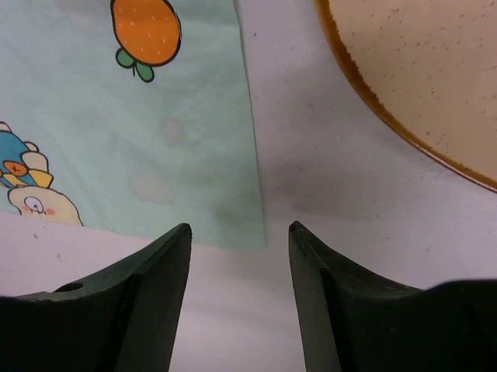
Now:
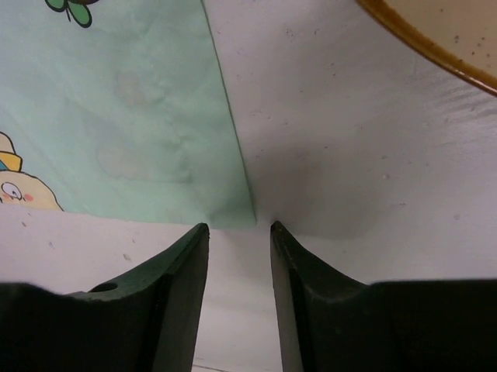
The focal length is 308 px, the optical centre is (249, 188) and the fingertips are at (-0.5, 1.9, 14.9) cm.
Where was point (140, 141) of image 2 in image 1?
[173, 172]
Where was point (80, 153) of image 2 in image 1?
[114, 177]
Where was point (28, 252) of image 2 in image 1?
[31, 263]
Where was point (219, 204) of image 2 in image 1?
[234, 228]
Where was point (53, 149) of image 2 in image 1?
[88, 171]
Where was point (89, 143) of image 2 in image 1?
[125, 170]
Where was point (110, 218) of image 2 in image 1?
[129, 236]
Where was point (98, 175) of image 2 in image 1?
[127, 197]
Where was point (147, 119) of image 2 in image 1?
[184, 156]
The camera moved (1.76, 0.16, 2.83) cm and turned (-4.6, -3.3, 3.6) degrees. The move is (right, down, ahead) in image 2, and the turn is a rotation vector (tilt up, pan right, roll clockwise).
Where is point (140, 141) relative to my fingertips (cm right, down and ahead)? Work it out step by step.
Match in image 1: (173, 172)
Lens distortion: small
With the camera's turn undone = (173, 172) rotated by (4.6, 3.3, -3.6) degrees = (190, 152)
Disparity in x = 190 - 140 = 50 px
Pixels from centre = 190 - 249 = -59 px
Depth = (focal length × move right - pixels from centre × move ahead) / disparity = (308 × 1.76 - (-59) × 2.83) / 50 = (542.08 - (-166.97)) / 50 = 709.05 / 50 = 14.2 cm
Right of the camera = (x - centre x) × depth / focal length = (140 - 249) × 14.2 / 308 = -5.0 cm
Down from the camera = (y - centre y) × depth / focal length = (141 - 188) × 14.2 / 308 = -2.2 cm
Offset = (right, down, depth) - fingertips = (-5.0, -2.2, 14.2) - (-0.5, 1.9, 14.9) = (-4.5, -4.1, -0.7) cm
Would the fingertips close on that exact spot? no
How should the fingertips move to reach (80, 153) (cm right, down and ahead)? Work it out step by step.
Match in image 1: (114, 177)
Lens distortion: small
With the camera's turn undone = (114, 177) rotated by (4.6, 3.3, -3.6) degrees = (133, 160)
Disparity in x = 133 - 80 = 53 px
Pixels from centre = 133 - 249 = -116 px
Depth = (focal length × move right - pixels from centre × move ahead) / disparity = (308 × 1.76 - (-116) × 2.83) / 53 = (542.08 - (-328.28)) / 53 = 870.36 / 53 = 16.4 cm
Right of the camera = (x - centre x) × depth / focal length = (80 - 249) × 16.4 / 308 = -9.0 cm
Down from the camera = (y - centre y) × depth / focal length = (153 - 188) × 16.4 / 308 = -1.9 cm
Offset = (right, down, depth) - fingertips = (-9.0, -1.9, 16.4) - (-0.5, 1.9, 14.9) = (-8.5, -3.8, 1.5) cm
Would the fingertips close on that exact spot? no
